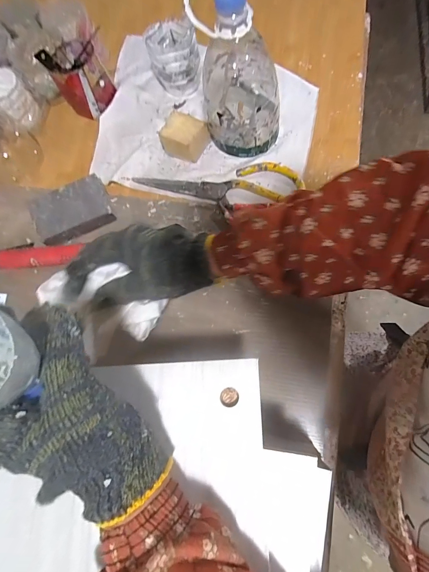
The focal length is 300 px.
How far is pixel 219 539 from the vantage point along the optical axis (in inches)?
6.37

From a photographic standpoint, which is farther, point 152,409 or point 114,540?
point 152,409

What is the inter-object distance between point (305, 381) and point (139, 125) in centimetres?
44.2

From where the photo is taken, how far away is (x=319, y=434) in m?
0.31

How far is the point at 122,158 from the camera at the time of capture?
1.558ft

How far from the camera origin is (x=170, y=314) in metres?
0.38

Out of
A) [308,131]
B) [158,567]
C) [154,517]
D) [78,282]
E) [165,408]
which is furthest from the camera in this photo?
[308,131]

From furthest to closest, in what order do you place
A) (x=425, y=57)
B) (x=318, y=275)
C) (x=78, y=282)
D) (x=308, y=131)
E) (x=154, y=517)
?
1. (x=425, y=57)
2. (x=308, y=131)
3. (x=78, y=282)
4. (x=318, y=275)
5. (x=154, y=517)

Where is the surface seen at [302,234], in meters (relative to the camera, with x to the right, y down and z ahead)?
(0.078, -0.043, 0.251)

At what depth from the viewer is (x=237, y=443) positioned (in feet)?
0.71

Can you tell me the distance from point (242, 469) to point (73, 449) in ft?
0.39

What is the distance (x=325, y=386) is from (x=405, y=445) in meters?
0.14

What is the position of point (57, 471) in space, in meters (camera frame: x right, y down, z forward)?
(-0.078, 0.095, 0.156)

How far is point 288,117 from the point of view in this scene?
0.45m

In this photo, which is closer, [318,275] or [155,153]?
[318,275]

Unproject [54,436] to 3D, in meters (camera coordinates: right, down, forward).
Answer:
(-0.081, 0.079, 0.160)

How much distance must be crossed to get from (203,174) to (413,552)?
0.45m

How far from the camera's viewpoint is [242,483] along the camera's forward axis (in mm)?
206

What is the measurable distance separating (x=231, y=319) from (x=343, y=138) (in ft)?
1.03

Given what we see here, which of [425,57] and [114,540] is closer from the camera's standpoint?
[114,540]

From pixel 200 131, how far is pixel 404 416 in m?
0.41

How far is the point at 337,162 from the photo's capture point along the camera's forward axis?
41.9 cm

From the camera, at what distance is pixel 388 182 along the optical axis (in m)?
0.23
